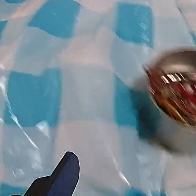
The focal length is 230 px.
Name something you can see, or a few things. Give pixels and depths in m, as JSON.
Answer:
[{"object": "blue-and-white checked plastic sheet", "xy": [4, 61], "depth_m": 0.214}]

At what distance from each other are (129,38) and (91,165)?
0.149m

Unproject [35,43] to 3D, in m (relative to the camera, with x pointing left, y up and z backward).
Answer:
(0.067, 0.056, -0.232)

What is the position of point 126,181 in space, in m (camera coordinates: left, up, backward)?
(-0.019, -0.061, -0.161)

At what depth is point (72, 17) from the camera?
0.259 metres

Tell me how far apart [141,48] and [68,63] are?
0.298ft

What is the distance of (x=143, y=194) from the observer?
168 mm

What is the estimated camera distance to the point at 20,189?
17.3 centimetres

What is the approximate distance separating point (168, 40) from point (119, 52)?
0.068 meters

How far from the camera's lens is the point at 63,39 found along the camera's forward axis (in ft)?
0.795

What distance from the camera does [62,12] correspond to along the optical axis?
25.9 cm

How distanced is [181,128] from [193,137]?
0.050 ft

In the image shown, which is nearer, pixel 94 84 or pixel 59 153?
pixel 59 153

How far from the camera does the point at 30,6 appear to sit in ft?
0.959

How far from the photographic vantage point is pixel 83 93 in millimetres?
198

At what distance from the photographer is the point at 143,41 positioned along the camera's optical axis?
0.845 ft

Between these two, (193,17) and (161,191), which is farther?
(193,17)

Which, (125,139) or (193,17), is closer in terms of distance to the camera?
(125,139)
